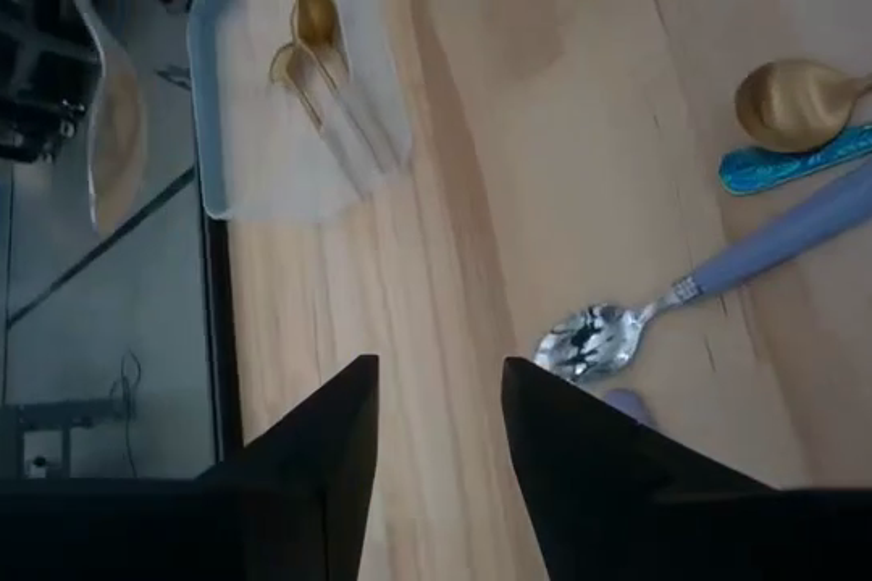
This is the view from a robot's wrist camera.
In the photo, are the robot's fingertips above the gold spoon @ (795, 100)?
no

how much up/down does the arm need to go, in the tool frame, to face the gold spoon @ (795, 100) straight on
up: 5.8 cm

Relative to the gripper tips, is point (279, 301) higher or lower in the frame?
higher

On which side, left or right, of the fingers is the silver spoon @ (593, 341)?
right

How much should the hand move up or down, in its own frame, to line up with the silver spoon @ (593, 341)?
down: 4.8 cm

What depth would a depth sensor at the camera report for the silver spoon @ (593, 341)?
24.3 cm

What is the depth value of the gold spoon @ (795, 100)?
20.3 cm

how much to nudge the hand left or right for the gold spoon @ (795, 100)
right: 14.4 cm

